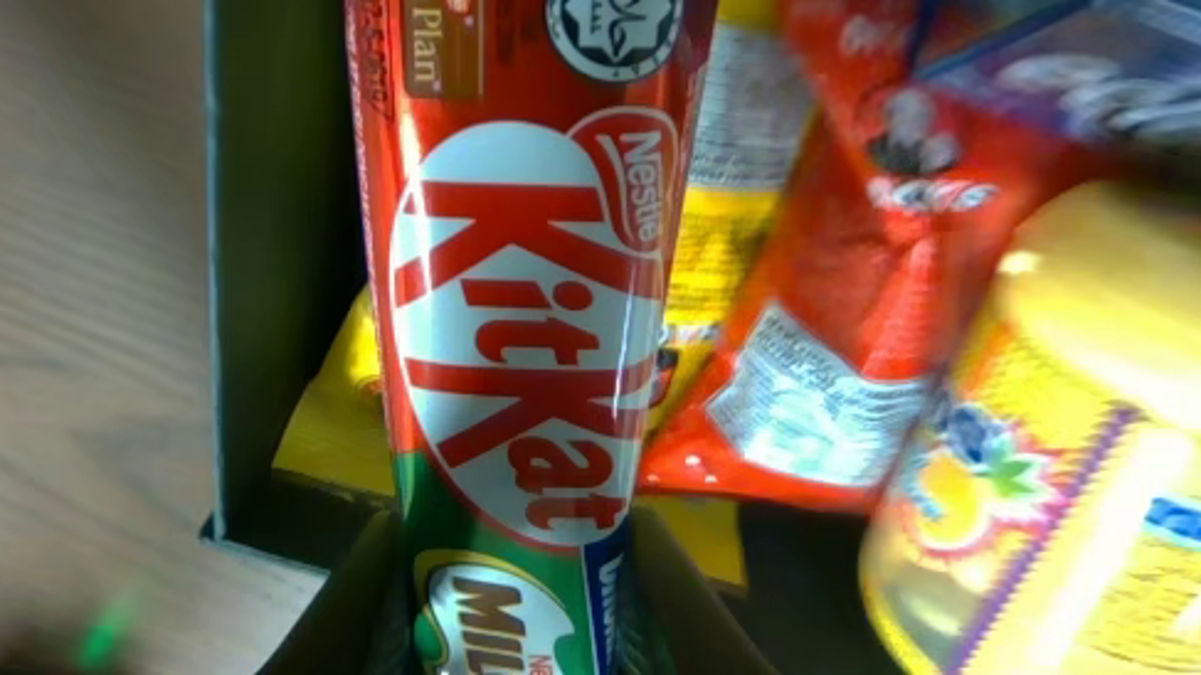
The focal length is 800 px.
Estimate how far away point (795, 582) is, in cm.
18.0
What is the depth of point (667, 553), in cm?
7.4
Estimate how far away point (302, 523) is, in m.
0.173
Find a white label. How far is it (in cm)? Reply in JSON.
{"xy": [812, 420], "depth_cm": 15.8}
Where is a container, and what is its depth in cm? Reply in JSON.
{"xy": [1081, 555], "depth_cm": 12.1}
